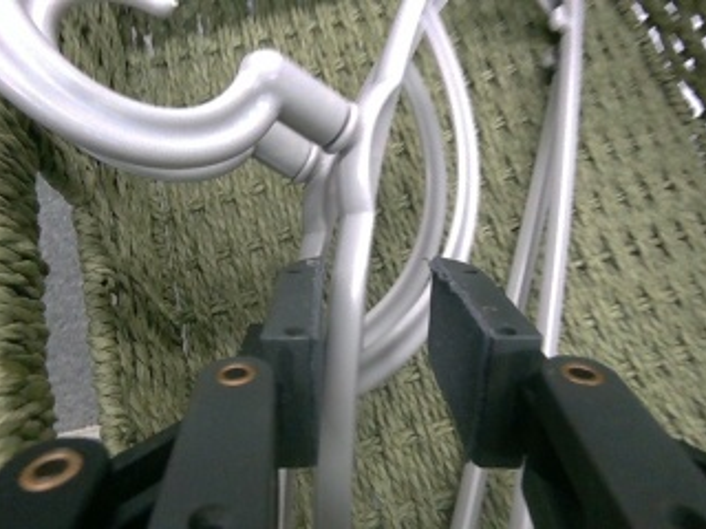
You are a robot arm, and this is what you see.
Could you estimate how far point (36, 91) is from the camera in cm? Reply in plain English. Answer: The camera is separated from point (36, 91) by 7.1 centimetres.
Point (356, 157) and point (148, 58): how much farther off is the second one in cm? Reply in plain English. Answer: Subtracting the depth of point (356, 157) from that of point (148, 58) gives 13.0 centimetres.
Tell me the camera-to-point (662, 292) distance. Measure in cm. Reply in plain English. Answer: The distance from the camera to point (662, 292) is 20.0 centimetres.
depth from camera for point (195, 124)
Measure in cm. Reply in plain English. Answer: Along the camera's viewing axis, point (195, 124) is 7.8 centimetres out.
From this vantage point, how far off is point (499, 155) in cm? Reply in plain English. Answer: The depth of point (499, 155) is 22.0 centimetres.
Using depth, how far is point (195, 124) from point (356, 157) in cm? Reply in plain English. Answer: Point (195, 124) and point (356, 157) are 3.6 centimetres apart.
